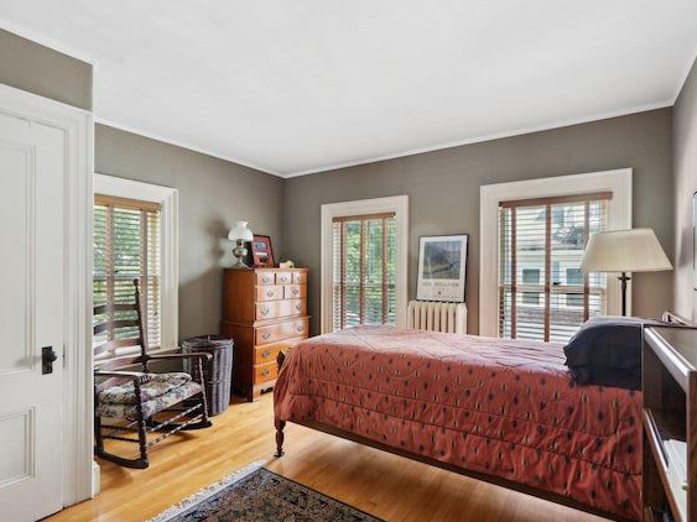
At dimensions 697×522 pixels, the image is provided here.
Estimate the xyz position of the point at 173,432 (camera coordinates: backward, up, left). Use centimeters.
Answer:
(-286, -125, 127)

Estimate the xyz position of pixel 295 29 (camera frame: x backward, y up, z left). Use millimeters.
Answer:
(-2012, 1205, 274)

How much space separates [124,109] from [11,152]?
1.26 meters

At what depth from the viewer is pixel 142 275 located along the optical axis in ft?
12.1

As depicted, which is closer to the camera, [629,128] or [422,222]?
[629,128]

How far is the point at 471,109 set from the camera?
3019 mm

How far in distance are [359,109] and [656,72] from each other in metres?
1.97

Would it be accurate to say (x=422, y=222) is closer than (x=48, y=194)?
No

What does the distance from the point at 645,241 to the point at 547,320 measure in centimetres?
123

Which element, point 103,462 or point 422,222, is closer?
point 103,462

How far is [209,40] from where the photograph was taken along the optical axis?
6.95ft

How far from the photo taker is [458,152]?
3.83 m

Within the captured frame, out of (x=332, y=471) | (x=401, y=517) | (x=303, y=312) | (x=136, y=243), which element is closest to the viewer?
(x=401, y=517)

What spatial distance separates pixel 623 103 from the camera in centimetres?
285

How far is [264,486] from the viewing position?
2.36 m

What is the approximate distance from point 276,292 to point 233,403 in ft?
3.92

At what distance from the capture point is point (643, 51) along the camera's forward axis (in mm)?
2158

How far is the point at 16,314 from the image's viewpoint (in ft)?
6.72

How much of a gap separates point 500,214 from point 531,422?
222 cm

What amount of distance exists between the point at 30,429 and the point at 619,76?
403cm

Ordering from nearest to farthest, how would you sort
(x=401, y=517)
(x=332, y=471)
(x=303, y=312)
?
(x=401, y=517) → (x=332, y=471) → (x=303, y=312)

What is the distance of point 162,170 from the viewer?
12.4ft

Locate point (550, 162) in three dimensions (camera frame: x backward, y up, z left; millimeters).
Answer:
(-3330, 862, -1769)
